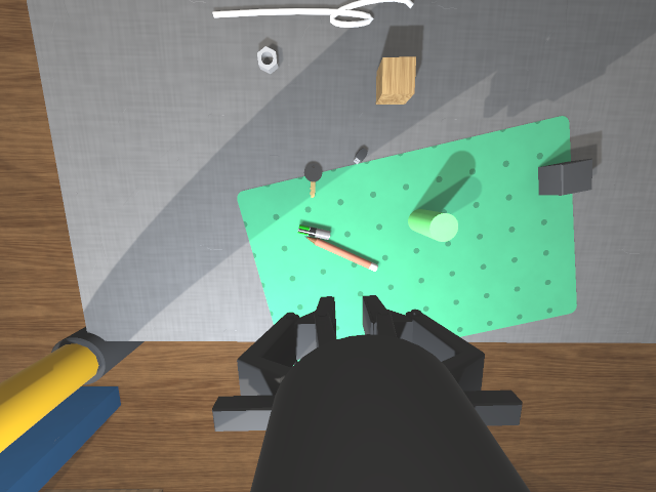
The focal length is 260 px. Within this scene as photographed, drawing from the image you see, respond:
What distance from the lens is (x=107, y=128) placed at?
39.1 cm

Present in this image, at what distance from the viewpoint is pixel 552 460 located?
53.01 inches

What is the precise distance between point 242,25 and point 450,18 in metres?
0.292

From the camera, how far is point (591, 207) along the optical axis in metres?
0.425

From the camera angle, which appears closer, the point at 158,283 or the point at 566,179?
the point at 566,179

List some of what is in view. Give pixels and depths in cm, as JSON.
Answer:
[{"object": "battery", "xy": [314, 232], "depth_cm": 41.1}, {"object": "nut", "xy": [264, 54], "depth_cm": 36.8}, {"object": "plug", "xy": [360, 155], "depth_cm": 39.7}, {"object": "cube", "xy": [396, 80], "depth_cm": 34.4}, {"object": "cylinder", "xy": [434, 224], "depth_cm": 33.6}, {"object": "key", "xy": [313, 175], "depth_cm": 40.4}]

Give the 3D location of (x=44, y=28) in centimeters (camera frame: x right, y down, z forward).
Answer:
(-39.2, -30.2, 36.4)

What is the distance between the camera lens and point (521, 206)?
0.422 metres

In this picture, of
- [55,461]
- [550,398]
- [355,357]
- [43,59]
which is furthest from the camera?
[550,398]

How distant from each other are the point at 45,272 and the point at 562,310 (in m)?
1.730

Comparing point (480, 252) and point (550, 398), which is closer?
point (480, 252)

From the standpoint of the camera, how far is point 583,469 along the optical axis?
1.361m

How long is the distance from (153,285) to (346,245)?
0.330 m

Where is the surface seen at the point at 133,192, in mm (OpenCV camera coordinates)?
(-302, -84, 409)

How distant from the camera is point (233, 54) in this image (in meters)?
0.374

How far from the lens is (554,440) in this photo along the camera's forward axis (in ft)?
4.335

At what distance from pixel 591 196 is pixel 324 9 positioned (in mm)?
496

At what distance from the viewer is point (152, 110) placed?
38.7 cm
